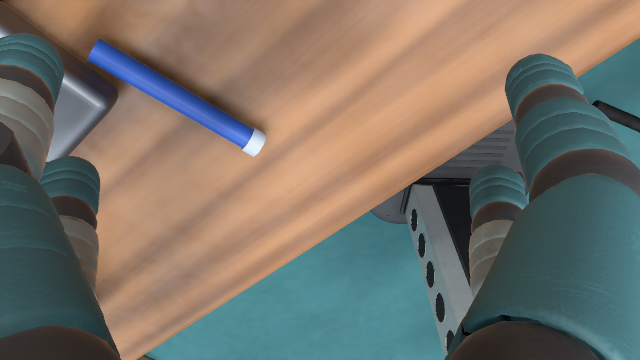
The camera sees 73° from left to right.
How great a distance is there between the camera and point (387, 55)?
0.287m

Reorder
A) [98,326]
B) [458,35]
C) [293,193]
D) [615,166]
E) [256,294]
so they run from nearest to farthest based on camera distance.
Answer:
[98,326]
[615,166]
[458,35]
[293,193]
[256,294]

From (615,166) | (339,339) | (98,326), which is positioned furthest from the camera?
(339,339)

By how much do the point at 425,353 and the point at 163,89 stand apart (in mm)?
2153

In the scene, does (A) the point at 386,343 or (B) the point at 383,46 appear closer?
(B) the point at 383,46

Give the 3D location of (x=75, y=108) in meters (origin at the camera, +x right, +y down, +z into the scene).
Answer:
(-0.152, -0.045, 0.271)

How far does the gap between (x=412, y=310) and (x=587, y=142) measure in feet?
6.358

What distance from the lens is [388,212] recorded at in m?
1.174

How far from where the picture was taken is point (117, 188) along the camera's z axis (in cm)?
34.9

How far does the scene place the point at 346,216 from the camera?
14.90 inches

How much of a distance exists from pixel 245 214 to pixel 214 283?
10.1cm

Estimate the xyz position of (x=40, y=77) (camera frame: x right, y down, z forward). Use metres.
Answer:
(-0.062, -0.023, 0.096)

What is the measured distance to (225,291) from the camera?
0.438m

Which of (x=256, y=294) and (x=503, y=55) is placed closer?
(x=503, y=55)

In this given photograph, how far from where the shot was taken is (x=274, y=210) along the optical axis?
1.216 ft

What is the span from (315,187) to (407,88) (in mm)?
109

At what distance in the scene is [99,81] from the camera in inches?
10.92

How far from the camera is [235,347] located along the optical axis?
2028 mm

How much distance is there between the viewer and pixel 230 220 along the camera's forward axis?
0.376 m

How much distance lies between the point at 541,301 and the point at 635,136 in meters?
1.620

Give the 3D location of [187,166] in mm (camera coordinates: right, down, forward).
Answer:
(-103, -10, 338)

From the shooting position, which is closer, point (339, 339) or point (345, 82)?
point (345, 82)

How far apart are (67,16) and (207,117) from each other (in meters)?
0.100
